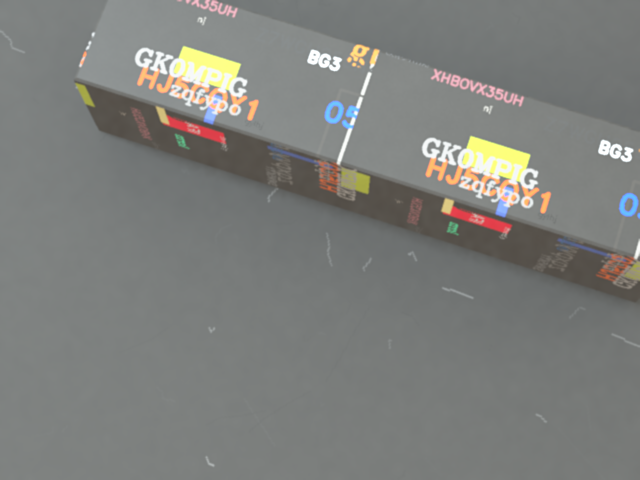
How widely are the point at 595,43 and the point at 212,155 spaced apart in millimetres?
136

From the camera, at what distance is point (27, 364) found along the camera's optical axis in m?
0.423

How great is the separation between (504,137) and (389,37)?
7.7 centimetres

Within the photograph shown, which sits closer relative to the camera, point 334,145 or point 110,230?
point 334,145

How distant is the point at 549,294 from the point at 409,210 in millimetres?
56

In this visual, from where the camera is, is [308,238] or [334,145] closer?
[334,145]

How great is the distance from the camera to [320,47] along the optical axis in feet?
1.309

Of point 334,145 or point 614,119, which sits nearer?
point 334,145

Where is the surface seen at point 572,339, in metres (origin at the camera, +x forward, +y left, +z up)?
(0.424, -0.080, -0.032)

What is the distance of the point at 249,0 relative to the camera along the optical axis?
454mm

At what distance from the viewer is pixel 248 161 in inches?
16.47

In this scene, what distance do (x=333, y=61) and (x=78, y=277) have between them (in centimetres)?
11.0

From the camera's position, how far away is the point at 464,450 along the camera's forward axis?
415 mm

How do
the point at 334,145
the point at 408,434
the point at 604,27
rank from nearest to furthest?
1. the point at 334,145
2. the point at 408,434
3. the point at 604,27

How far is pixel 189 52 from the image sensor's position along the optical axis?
15.70 inches

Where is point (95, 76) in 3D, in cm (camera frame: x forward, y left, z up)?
(39.7, 6.7, 4.9)

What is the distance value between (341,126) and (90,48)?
0.079 metres

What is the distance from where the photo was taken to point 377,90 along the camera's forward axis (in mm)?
395

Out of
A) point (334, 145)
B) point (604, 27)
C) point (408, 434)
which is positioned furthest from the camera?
point (604, 27)

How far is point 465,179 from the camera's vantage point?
1.273 ft

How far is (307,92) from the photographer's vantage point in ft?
1.297

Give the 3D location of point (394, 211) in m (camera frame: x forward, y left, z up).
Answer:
(0.418, -0.023, 0.009)
